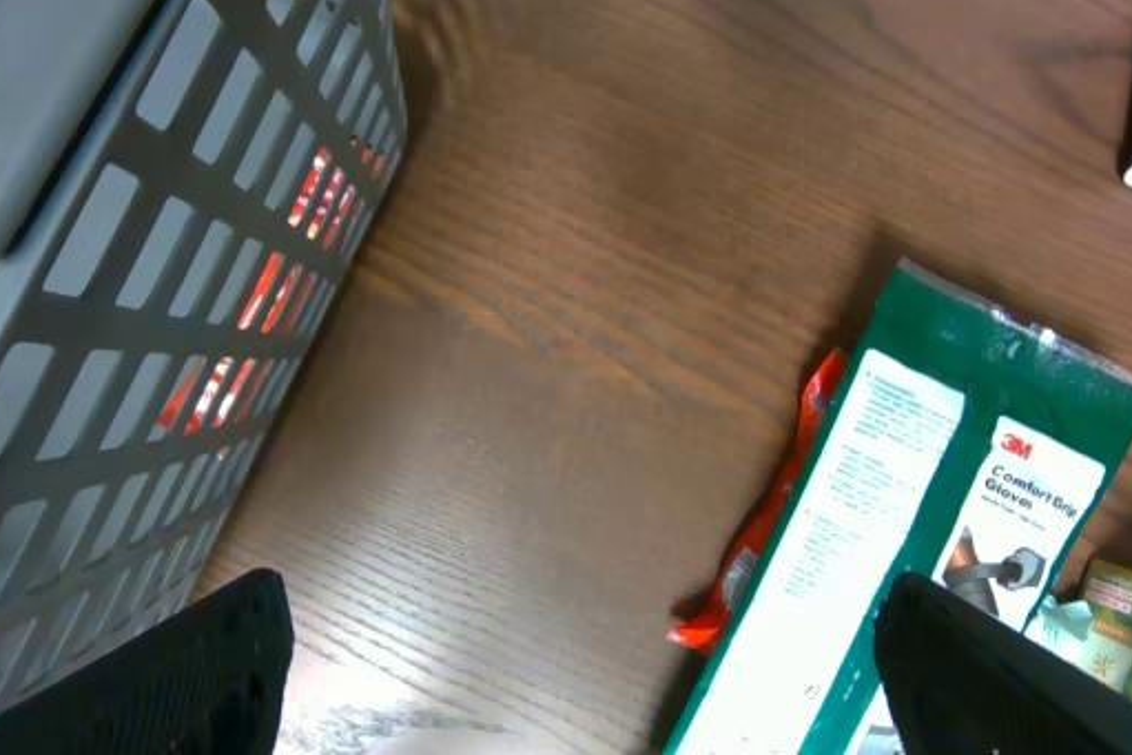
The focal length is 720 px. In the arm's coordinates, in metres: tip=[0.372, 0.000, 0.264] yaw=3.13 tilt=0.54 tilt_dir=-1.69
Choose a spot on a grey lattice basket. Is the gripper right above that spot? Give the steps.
Grey lattice basket: at (89, 342)
Where the gripper would land: (538, 467)
Offset right in the image: about -0.097 m
Offset up in the image: about 0.039 m
Image right, in the arm's axes = (cos(yaw), sin(yaw)) = (cos(3.13), sin(3.13)) = (-1.000, 0.012)
Image up, in the arm's axes = (-sin(yaw), cos(yaw)) = (-0.012, -1.000)
Move = offset right * image right + offset up * image up = -0.097 * (-1.000, 0.012) + 0.039 * (-0.012, -1.000) = (0.097, -0.040) m
Goal = tip + move = (0.372, 0.000) + (0.097, -0.040) = (0.469, -0.040) m
Length of the move = sqrt(0.097^2 + (-0.040)^2) = 0.105 m
Lined up (within 0.02 m)? 0.105 >= 0.02, so no
